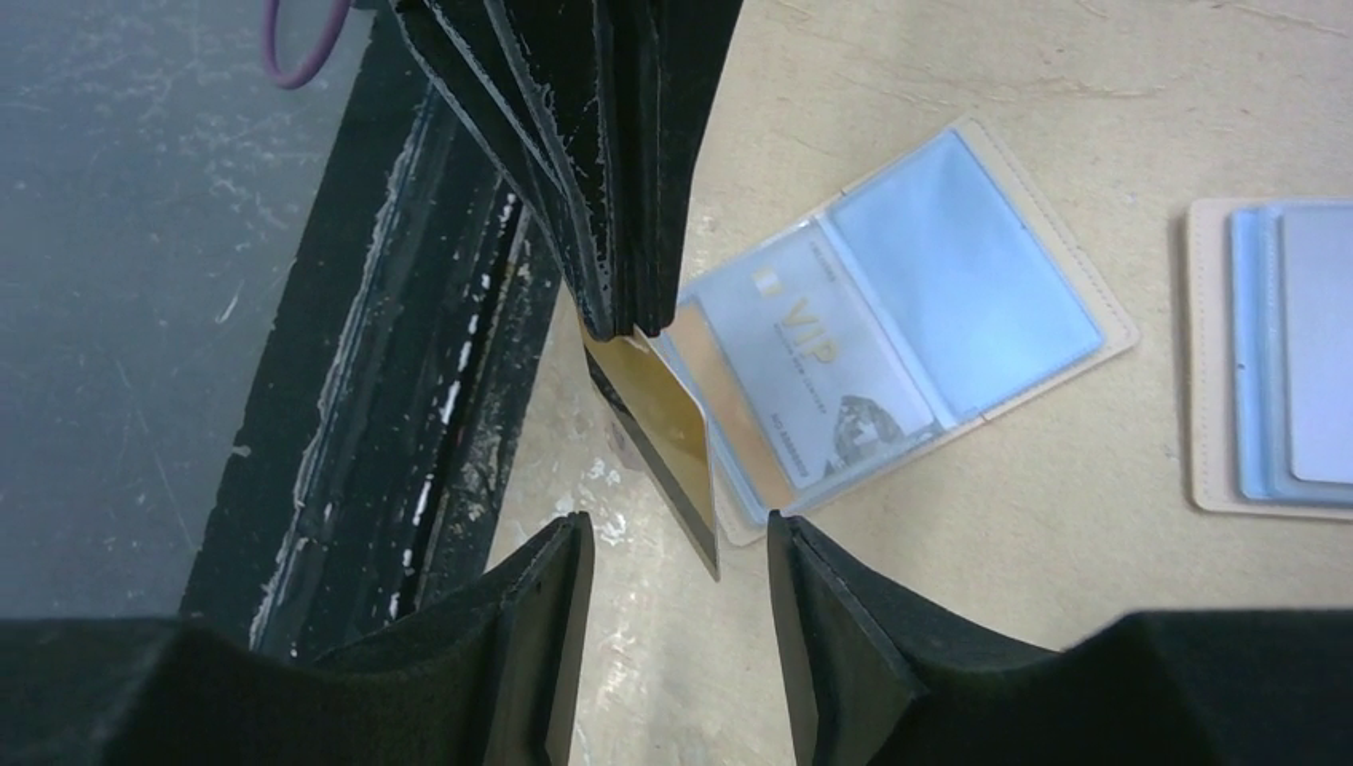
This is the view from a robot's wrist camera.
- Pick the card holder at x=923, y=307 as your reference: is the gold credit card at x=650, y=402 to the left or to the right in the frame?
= left
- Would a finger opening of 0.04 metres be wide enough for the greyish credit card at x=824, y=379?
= No.
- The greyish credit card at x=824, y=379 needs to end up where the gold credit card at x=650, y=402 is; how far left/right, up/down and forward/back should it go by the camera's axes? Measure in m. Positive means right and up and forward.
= -0.057, -0.007, -0.099
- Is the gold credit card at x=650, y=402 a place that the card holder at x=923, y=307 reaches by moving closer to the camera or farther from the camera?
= closer
